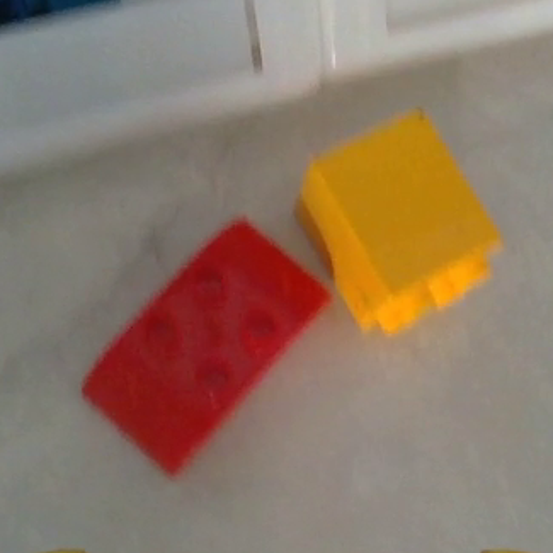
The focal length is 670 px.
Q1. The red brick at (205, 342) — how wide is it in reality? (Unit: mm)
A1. Roughly 31 millimetres

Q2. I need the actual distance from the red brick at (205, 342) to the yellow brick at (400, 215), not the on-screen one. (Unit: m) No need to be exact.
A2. Roughly 0.05 metres

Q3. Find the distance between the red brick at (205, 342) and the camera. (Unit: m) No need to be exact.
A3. Roughly 0.16 metres

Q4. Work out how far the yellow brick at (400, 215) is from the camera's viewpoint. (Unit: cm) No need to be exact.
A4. Roughly 15 centimetres

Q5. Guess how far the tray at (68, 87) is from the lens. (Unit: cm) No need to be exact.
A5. Roughly 14 centimetres

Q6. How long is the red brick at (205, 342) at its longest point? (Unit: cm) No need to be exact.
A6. Roughly 6 centimetres

